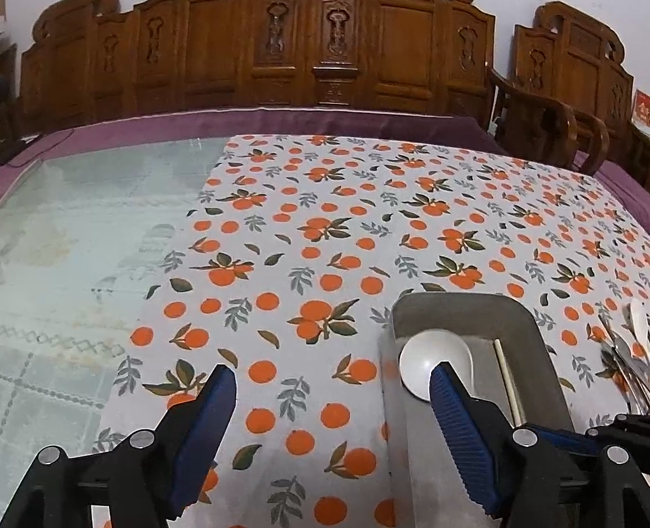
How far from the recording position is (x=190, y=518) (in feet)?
0.551

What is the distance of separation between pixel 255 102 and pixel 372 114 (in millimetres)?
429

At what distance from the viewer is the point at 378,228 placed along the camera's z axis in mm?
411

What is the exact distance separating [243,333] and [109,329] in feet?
0.451

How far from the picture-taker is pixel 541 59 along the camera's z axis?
1027 mm

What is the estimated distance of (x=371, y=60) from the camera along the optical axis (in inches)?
42.86

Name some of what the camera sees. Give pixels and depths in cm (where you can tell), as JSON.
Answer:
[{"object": "worktop", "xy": [30, 247]}, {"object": "metal tray", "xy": [532, 342], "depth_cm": 23.6}, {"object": "patterned cloth", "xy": [312, 258], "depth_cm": 36.4}]

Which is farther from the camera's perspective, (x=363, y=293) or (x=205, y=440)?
(x=363, y=293)

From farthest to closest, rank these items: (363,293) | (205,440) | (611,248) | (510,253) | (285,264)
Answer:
1. (611,248)
2. (510,253)
3. (285,264)
4. (363,293)
5. (205,440)

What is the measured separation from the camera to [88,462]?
0.207 feet

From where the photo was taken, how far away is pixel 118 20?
965 mm

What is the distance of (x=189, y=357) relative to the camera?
265mm

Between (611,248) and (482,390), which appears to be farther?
(611,248)

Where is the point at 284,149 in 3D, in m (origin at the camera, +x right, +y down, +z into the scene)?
(-0.071, -0.199, 0.577)

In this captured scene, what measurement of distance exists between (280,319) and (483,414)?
236 millimetres

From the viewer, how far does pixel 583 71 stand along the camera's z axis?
3.311ft

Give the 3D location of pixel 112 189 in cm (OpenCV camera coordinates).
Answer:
(-34.6, -12.5, 48.1)

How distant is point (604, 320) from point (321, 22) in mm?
1228
